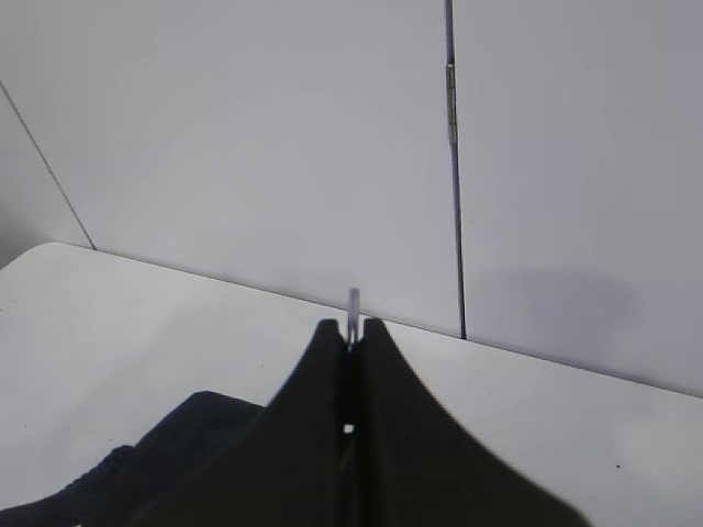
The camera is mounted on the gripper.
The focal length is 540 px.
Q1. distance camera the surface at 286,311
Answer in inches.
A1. ~18.3 inches

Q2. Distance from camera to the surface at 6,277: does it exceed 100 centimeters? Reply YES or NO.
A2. NO

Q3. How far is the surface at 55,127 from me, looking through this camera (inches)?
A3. ~19.1 inches

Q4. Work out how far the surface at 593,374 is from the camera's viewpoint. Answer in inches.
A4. ~14.4 inches

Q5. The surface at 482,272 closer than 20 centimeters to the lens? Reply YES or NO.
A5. NO

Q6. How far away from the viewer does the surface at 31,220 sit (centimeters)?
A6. ~62.0 centimeters

